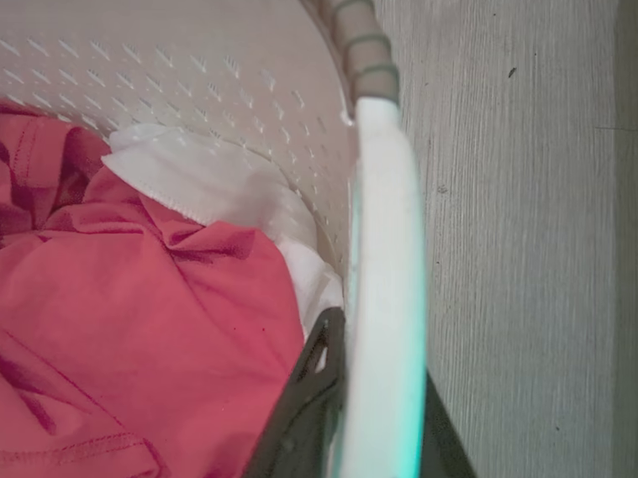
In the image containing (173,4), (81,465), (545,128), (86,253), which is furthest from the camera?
(545,128)

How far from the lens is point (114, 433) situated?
161mm

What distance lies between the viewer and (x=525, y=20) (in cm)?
27.7

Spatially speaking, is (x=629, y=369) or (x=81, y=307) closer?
(x=81, y=307)

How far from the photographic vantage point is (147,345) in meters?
0.169

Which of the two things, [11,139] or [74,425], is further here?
[11,139]

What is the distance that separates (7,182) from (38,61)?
0.060 m

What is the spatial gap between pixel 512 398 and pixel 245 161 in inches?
7.78

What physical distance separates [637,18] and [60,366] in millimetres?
389

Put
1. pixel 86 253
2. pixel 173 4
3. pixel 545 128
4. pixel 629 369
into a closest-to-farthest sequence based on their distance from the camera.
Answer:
1. pixel 173 4
2. pixel 86 253
3. pixel 629 369
4. pixel 545 128

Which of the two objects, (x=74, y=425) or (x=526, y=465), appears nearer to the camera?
(x=74, y=425)

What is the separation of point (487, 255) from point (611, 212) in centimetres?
8.1

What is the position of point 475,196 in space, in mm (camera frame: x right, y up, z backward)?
(100, 27, -259)

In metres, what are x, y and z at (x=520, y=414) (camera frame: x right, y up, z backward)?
(0.117, -0.102, -0.228)

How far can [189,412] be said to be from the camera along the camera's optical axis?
16.3 centimetres

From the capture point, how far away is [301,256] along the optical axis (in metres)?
0.177

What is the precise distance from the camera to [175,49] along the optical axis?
14.5 cm

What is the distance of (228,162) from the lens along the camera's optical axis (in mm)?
188

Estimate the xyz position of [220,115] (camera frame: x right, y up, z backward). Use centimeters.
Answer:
(-3.9, 5.0, -17.2)

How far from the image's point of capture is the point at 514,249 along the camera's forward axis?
0.812 ft

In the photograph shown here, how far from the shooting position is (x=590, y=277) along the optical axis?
0.235 meters

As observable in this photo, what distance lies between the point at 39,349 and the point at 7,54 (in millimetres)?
115

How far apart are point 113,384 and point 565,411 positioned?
0.763ft
